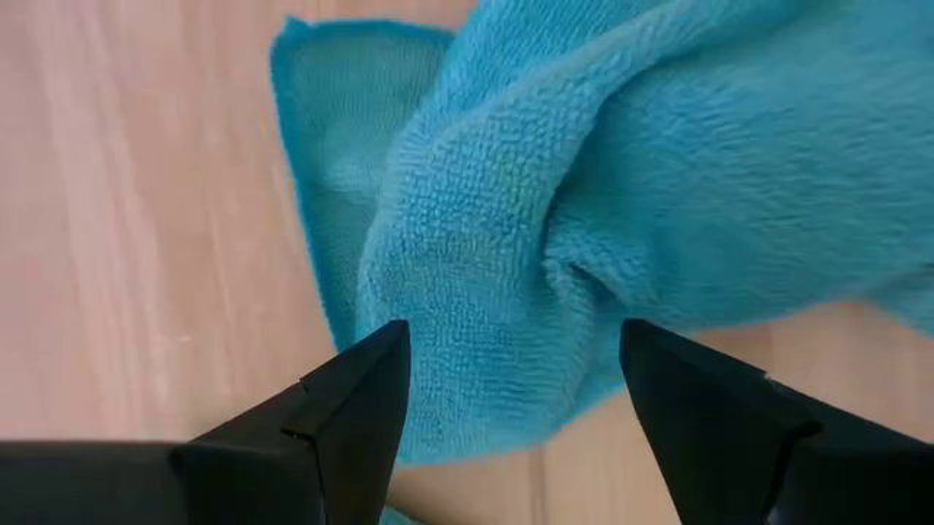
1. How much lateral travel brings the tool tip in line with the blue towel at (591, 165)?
1.6cm right to line up with the blue towel at (591, 165).
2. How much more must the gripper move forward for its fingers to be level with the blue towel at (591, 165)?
About 0.5cm.
